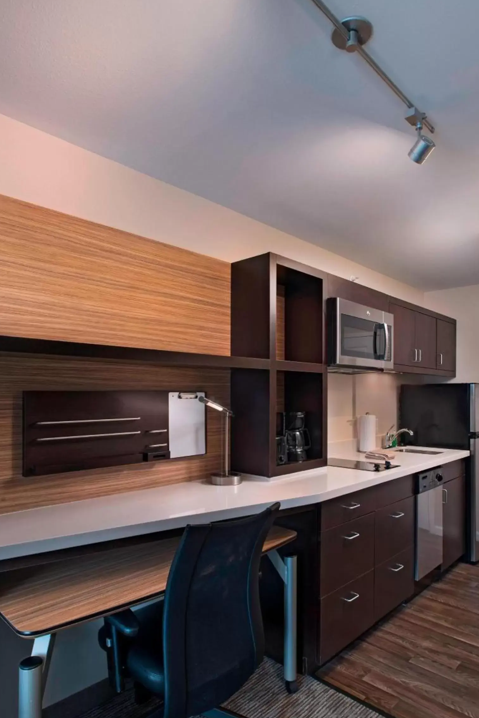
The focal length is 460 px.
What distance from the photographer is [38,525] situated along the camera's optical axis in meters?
1.55

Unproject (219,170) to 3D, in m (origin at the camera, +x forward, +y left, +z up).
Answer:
(2.26, 0.09, 0.89)

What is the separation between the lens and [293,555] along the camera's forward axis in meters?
2.08

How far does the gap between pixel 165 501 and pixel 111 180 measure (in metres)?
1.47

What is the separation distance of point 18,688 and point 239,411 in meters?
1.54

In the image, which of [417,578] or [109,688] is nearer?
[109,688]

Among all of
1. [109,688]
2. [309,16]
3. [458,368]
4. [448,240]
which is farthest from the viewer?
[458,368]

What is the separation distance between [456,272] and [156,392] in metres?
3.02

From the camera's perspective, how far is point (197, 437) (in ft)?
7.91

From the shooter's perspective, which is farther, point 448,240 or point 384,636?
point 448,240

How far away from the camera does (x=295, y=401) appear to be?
113 inches

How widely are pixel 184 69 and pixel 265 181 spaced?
84 centimetres

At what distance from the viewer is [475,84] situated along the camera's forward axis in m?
1.59

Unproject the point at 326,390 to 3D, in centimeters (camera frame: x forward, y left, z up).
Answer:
(280, -54, -20)

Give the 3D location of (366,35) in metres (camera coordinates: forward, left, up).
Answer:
(1.38, -0.37, 0.93)

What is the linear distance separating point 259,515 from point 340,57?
1.48m

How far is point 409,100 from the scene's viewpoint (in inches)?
65.2

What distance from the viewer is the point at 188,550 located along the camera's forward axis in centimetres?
133

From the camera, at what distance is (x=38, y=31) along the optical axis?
4.70 feet

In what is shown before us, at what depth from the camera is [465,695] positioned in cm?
198

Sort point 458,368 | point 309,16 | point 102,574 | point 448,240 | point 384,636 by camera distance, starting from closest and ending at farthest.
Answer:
point 309,16 < point 102,574 < point 384,636 < point 448,240 < point 458,368

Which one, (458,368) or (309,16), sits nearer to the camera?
(309,16)

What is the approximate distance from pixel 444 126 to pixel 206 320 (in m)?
1.40
